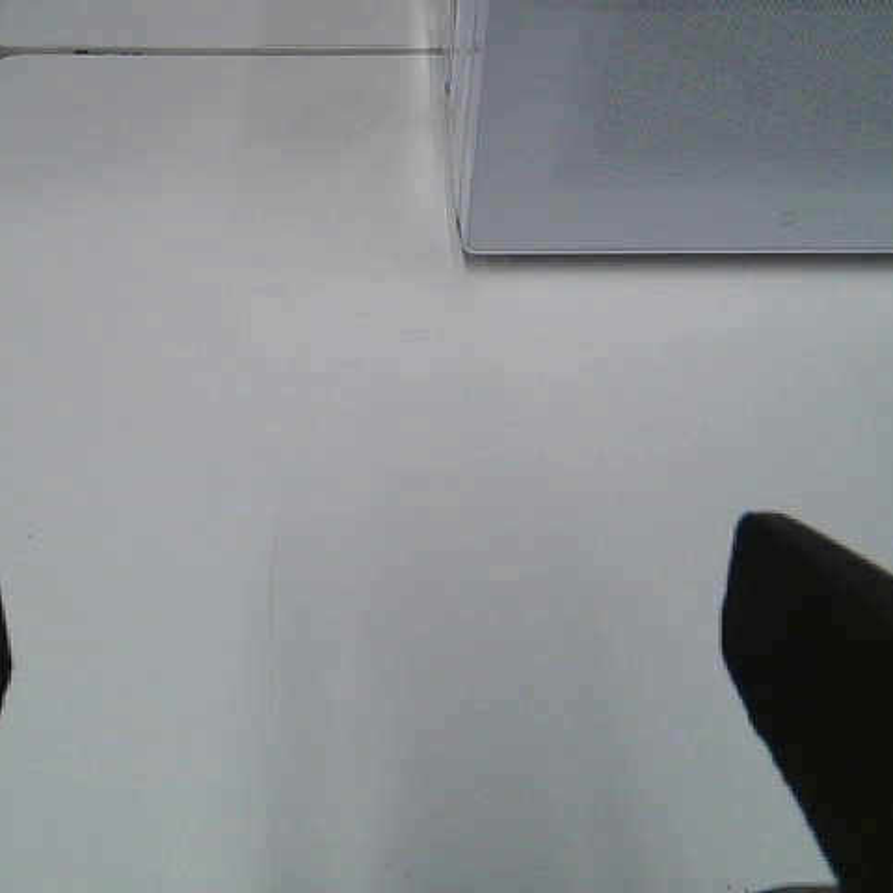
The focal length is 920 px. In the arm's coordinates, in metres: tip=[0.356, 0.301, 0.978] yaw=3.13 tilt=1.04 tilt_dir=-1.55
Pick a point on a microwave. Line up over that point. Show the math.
Microwave: at (620, 125)
Going straight down, the gripper lands: below the image
Offset right in the image ≈ 0.123 m
Offset up in the image ≈ 0.344 m
Image right, in the arm's axes = (cos(yaw), sin(yaw)) = (cos(3.13), sin(3.13)) = (-1.000, 0.012)
Image up, in the arm's axes = (-sin(yaw), cos(yaw)) = (-0.012, -1.000)
Move = offset right × image right + offset up × image up = 0.123 × (-1.000, 0.012) + 0.344 × (-0.012, -1.000) = (-0.127, -0.343) m
Target = tip + move = (0.356, 0.301) + (-0.127, -0.343) = (0.229, -0.042) m
Distance to move = √((-0.127)² + (-0.343)²) = 0.366 m
Lined up to begin with (within 0.02 m)? 0.366 ≥ 0.02, so no
